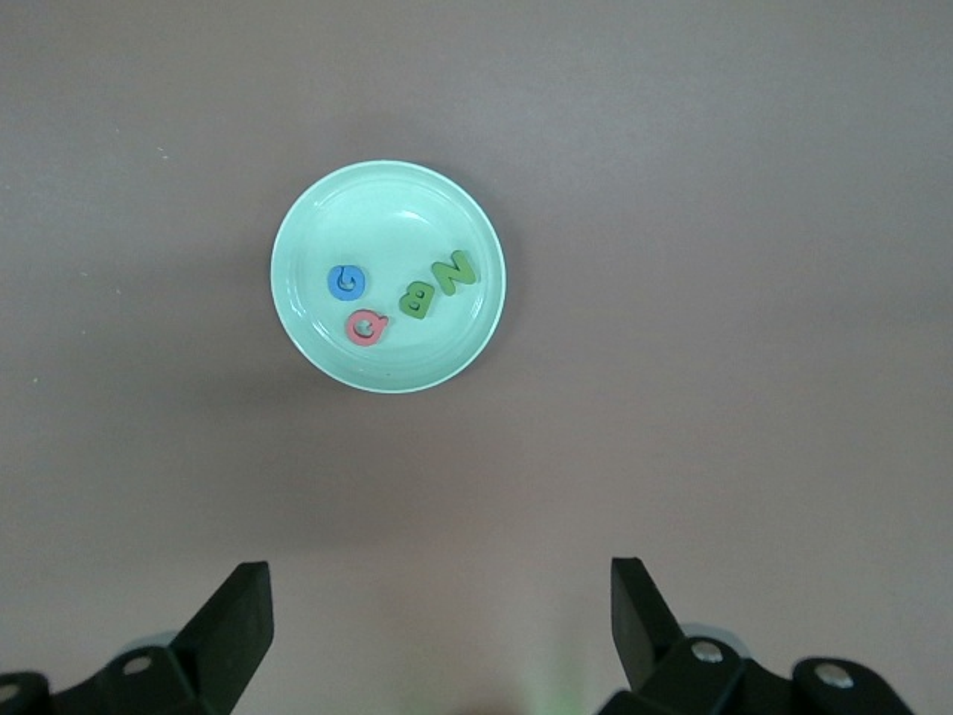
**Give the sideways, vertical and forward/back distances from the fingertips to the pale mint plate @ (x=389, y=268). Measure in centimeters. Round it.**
7cm left, 10cm up and 36cm forward, relative to the hand.

